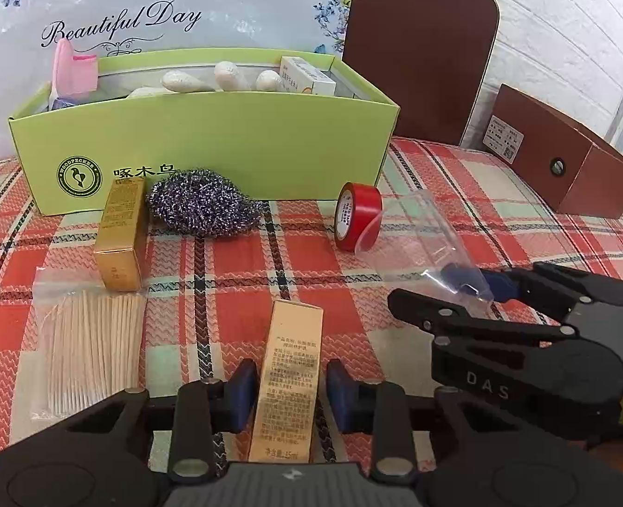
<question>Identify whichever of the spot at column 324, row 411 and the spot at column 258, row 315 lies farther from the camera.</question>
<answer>spot at column 258, row 315</answer>
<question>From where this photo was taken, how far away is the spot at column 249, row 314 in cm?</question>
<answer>19.1</answer>
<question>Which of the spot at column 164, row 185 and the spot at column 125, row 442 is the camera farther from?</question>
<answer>spot at column 164, row 185</answer>
